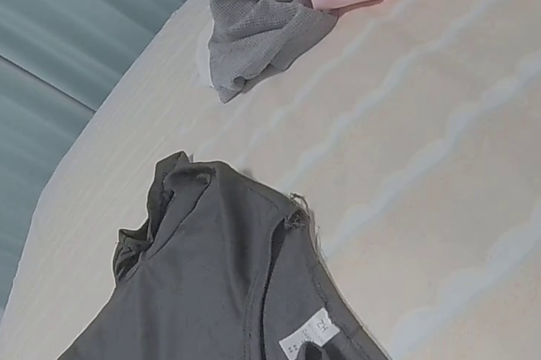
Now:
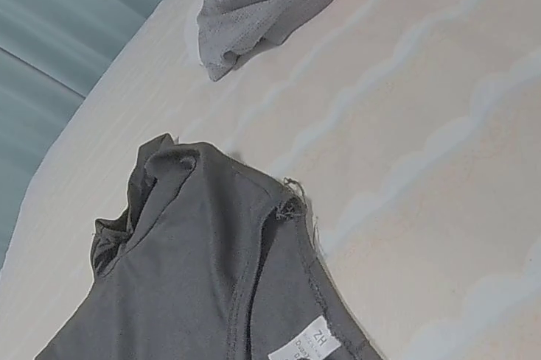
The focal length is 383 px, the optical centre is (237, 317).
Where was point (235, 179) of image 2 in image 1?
[247, 193]
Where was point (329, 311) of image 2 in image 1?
[329, 304]
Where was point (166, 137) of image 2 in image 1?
[181, 154]
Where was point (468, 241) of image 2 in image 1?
[441, 243]
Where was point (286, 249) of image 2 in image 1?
[292, 254]
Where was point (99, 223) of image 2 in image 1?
[122, 233]
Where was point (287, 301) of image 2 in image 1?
[294, 297]
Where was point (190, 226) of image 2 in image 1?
[207, 235]
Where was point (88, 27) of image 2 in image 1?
[96, 41]
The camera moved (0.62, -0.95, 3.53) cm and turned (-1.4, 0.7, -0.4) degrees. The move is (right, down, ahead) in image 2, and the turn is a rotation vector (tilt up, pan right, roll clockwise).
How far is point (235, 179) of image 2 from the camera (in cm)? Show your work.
Same point in image 1: (247, 193)
Lens distortion: small
Corrected for the turn = (247, 193) rotated by (1.4, -0.7, 0.4) degrees = (243, 183)
Shift in x = 243 - 235 = 8 px, too small to triangulate
Estimated depth ≈ 24.4 cm
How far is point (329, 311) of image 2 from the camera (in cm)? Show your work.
Same point in image 1: (329, 304)
Lens distortion: small
Corrected for the turn = (329, 304) rotated by (1.4, -0.7, 0.4) degrees = (324, 295)
Shift in y = 295 - 311 = -16 px
Pixels from centre = 295 - 317 = -22 px
Depth = (focal length * move down - pixels from centre * move ahead) / shift = (383 * (-0.95) - (-22) * 3.53) / (-16) = (-363.85 - (-77.66)) / (-16) = -286.19 / (-16) = 17.9 cm
